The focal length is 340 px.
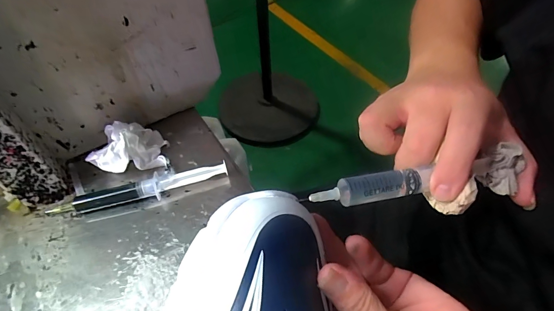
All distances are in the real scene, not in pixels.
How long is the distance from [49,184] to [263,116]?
994mm

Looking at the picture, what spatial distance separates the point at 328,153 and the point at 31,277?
1048mm

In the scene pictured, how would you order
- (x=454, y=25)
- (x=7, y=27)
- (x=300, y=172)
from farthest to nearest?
1. (x=300, y=172)
2. (x=454, y=25)
3. (x=7, y=27)

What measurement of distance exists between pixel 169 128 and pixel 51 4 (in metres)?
0.164

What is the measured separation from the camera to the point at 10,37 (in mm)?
269

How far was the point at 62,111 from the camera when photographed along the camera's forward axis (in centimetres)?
33.1

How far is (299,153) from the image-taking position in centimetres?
126.2

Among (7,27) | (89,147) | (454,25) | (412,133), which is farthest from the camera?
(89,147)

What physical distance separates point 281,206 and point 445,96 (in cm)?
13.6

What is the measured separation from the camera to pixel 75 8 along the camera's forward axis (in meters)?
0.280

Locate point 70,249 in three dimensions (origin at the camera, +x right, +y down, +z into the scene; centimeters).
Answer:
(-18.6, 8.5, 31.1)

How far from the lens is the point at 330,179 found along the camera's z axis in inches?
48.08

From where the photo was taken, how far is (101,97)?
344 mm

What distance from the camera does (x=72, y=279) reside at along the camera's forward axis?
0.967 feet

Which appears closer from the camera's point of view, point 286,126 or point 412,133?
point 412,133

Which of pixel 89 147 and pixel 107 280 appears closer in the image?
pixel 107 280

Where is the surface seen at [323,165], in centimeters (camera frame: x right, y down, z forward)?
(17.3, 3.6, 124.1)

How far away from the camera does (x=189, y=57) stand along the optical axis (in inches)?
14.58

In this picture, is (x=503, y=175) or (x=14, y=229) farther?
(x=14, y=229)

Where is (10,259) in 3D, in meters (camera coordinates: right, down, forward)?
(-0.235, 0.092, 0.306)

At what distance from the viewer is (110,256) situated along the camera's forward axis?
1.005 feet

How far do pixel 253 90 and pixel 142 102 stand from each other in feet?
3.158

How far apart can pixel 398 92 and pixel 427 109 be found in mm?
29
